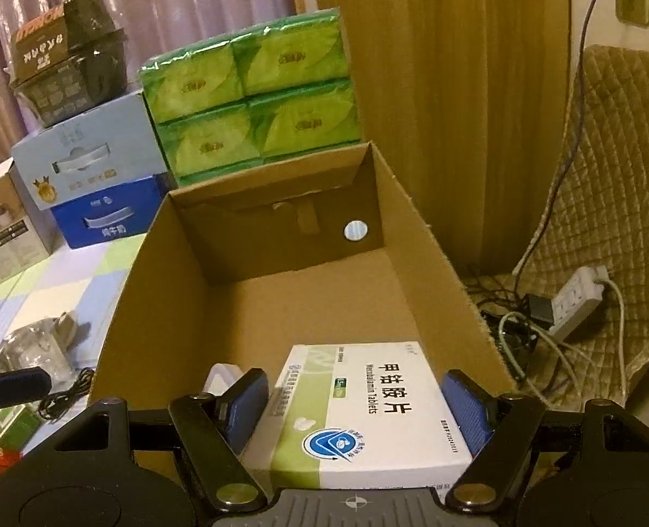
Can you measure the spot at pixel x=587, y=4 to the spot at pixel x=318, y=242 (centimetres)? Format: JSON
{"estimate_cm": 69.6}
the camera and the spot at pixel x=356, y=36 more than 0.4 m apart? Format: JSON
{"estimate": true}
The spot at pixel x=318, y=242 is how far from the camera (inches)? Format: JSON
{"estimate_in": 17.3}
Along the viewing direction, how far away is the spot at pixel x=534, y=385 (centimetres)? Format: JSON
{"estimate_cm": 62.2}
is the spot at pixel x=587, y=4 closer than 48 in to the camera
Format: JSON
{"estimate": true}
